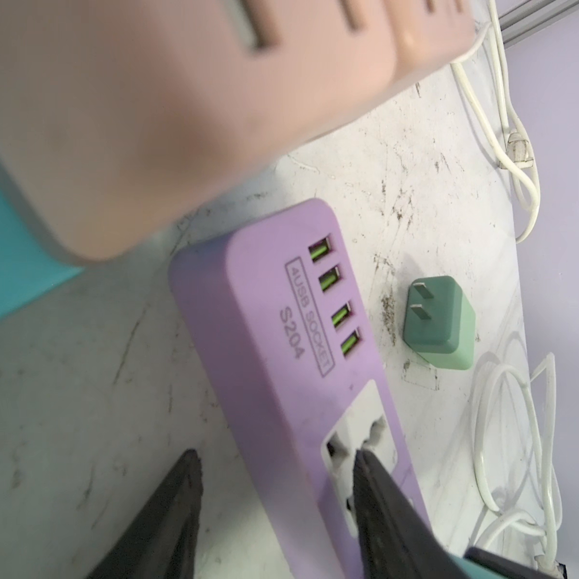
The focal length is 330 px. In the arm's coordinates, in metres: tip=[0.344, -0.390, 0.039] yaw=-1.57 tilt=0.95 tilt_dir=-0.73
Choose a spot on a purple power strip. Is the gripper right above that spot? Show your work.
Purple power strip: pixel (294, 384)
Going straight down, the gripper lands at: (279, 473)
Gap right in the picture ≈ -0.004 m
Gap up in the picture ≈ 0.024 m
Picture right, in the arm's axes = (cos(yaw), sin(yaw)) = (cos(-1.57), sin(-1.57)) = (0.001, -1.000)
Picture up, in the arm's axes = (-sin(yaw), cos(yaw)) = (1.000, 0.001)
Move = gap right · picture right + gap up · picture up = -0.004 · (0.001, -1.000) + 0.024 · (1.000, 0.001) = (0.024, 0.004) m
New position = tip + move = (0.344, -0.390) + (0.024, 0.004) = (0.368, -0.386) m
Distance to move = √(0.024² + 0.004²) = 0.024 m
Lined up (within 0.02 m)? 0.024 ≥ 0.02, so no
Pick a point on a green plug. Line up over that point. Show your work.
Green plug: pixel (439, 334)
Going straight down, the gripper lands at: (279, 473)
Gap right in the picture ≈ 0.121 m
Gap up in the picture ≈ 0.041 m
Picture right, in the arm's axes = (cos(yaw), sin(yaw)) = (cos(-1.57), sin(-1.57)) = (0.001, -1.000)
Picture up, in the arm's axes = (-sin(yaw), cos(yaw)) = (1.000, 0.001)
Move = gap right · picture right + gap up · picture up = 0.121 · (0.001, -1.000) + 0.041 · (1.000, 0.001) = (0.041, -0.121) m
New position = tip + move = (0.344, -0.390) + (0.041, -0.121) = (0.385, -0.511) m
Distance to move = √(0.041² + (-0.121)²) = 0.128 m
Lined up already (within 0.02 m)? 0.128 ≥ 0.02, so no
